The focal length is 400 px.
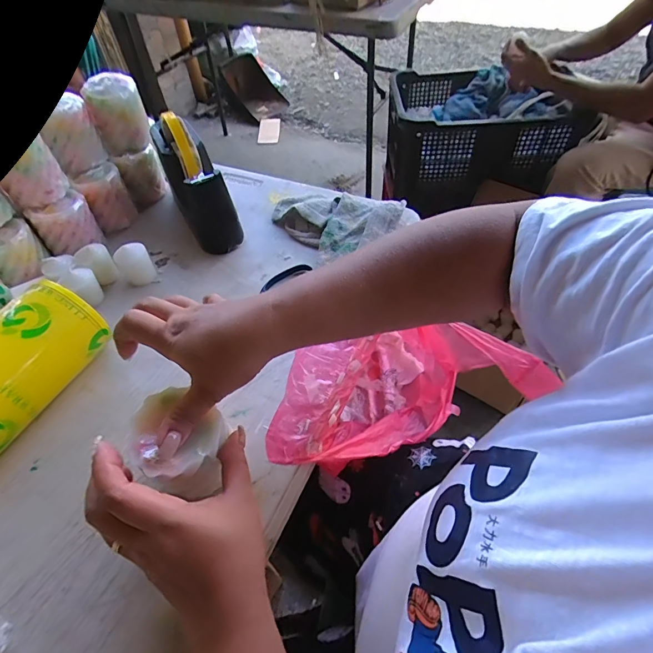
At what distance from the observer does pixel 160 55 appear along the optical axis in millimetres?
2225

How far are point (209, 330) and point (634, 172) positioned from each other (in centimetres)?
126.4

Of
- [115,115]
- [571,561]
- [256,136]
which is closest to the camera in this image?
[571,561]

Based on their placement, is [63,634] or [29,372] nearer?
[63,634]

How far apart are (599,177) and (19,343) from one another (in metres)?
1.294

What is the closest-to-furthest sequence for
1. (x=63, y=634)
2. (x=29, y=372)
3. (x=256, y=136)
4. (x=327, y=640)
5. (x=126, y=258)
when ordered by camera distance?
(x=63, y=634), (x=29, y=372), (x=327, y=640), (x=126, y=258), (x=256, y=136)

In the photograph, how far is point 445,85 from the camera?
1.293 m

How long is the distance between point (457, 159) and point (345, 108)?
166.7 centimetres

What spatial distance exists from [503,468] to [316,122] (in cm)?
266.0

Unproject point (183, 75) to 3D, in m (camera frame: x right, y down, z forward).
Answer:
(-0.835, -1.463, 2.333)

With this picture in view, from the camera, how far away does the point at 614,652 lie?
144 millimetres

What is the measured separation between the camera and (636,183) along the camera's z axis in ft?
3.665

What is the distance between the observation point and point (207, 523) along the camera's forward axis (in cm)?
24.7

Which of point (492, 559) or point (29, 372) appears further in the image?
point (29, 372)

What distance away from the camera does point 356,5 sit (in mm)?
1232

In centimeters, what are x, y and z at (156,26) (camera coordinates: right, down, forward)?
(-90.4, -159.4, 212.3)

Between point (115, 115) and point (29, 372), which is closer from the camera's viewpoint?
point (29, 372)

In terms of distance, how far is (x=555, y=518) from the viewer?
18.2cm

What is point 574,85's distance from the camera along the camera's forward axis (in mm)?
1058

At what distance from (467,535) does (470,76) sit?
1.409 m

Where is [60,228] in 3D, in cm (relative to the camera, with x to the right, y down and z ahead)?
(-32.8, -12.1, 49.3)

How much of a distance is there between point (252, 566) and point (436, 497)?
0.409ft

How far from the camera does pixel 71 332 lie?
37.9 centimetres
